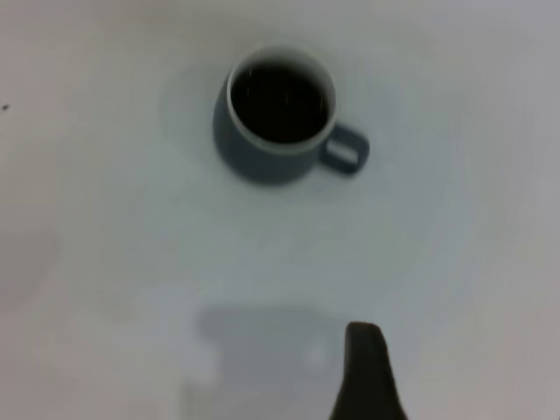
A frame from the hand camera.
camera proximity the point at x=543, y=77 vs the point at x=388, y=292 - The point at x=388, y=292
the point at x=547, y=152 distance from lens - 20.4 inches
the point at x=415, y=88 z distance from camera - 20.0 inches
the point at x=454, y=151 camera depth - 19.7 inches
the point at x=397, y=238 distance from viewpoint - 18.6 inches
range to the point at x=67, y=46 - 18.1 inches
